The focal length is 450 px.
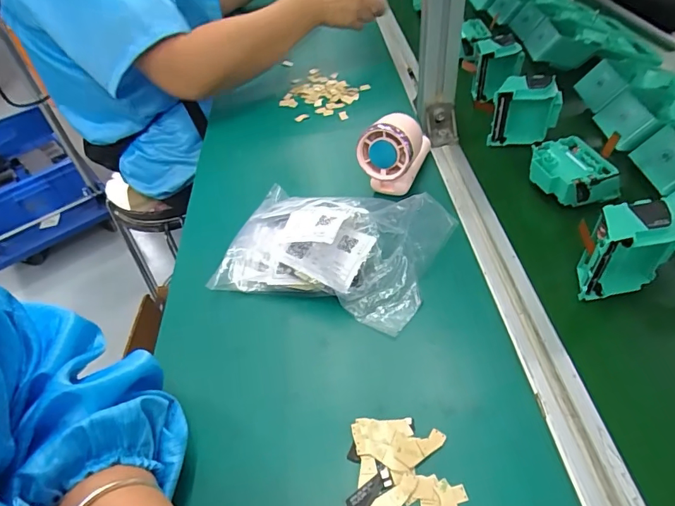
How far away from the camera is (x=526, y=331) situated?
1.231ft

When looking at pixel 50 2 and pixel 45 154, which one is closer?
pixel 50 2

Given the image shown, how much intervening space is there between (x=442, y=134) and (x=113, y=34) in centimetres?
46.9

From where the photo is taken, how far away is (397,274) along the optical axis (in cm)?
40.0

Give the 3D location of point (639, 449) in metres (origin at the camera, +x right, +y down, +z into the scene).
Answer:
(0.246, 0.160, 0.369)

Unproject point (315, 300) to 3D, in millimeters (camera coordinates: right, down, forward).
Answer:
(-20, 43, 411)

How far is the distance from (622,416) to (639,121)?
0.327 metres

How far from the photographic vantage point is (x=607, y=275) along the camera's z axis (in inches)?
16.08

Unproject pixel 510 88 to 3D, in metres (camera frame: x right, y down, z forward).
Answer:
(0.202, -0.192, 0.528)

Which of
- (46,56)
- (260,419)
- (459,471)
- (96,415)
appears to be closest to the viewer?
(96,415)

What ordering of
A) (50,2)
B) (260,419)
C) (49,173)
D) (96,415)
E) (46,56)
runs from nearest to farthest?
(96,415)
(260,419)
(50,2)
(46,56)
(49,173)

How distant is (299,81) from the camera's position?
0.740 m

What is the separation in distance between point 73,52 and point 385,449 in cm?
69.6

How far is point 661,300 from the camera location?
394mm

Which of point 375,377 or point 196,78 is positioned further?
point 196,78

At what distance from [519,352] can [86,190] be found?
1.500 metres

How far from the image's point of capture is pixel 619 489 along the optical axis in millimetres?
286

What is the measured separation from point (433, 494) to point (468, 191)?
319 mm

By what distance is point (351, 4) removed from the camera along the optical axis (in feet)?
2.352

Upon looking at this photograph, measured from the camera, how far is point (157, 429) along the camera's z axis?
0.985 ft

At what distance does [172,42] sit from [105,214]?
3.574 ft

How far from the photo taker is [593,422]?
0.318 metres

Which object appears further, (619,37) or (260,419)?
(619,37)
